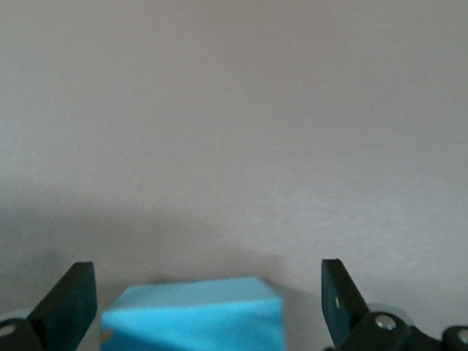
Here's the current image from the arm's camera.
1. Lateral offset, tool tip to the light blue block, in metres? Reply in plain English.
I'd say 0.004 m to the right.
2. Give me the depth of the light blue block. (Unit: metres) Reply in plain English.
About 0.130 m from the camera.
